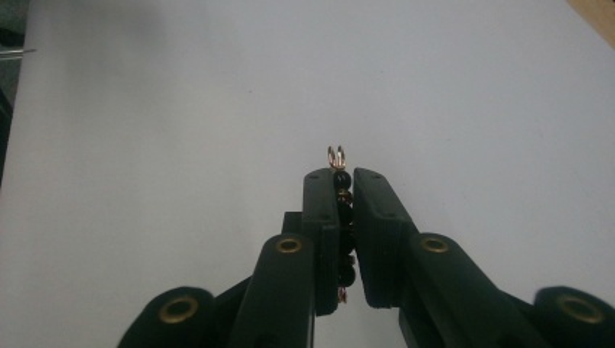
more distant of the spot at (308, 237) / the spot at (65, 305): The spot at (65, 305).
depth reading for the spot at (609, 210): 220 millimeters.
range to the spot at (518, 113): 255 millimeters.
